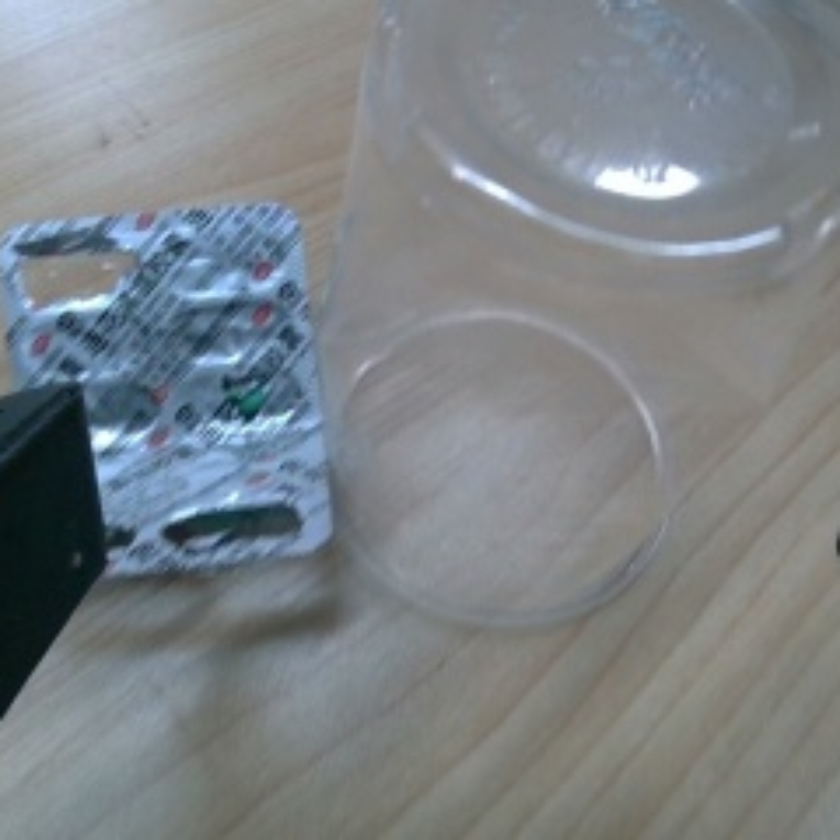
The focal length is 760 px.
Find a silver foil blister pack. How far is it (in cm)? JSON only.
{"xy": [152, 299], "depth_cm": 12.7}
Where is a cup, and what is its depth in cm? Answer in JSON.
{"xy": [617, 148], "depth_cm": 19.1}
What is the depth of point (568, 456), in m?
0.155
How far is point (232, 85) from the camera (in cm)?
19.8
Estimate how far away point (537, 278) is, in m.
0.175
